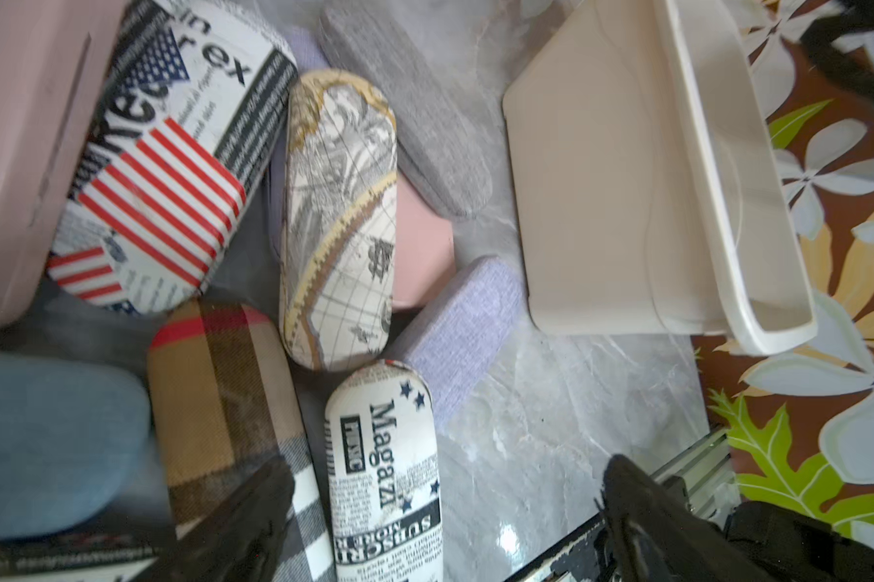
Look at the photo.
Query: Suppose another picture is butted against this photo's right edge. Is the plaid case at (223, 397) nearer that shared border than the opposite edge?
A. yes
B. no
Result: B.
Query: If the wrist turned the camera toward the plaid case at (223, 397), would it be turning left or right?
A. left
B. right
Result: A.
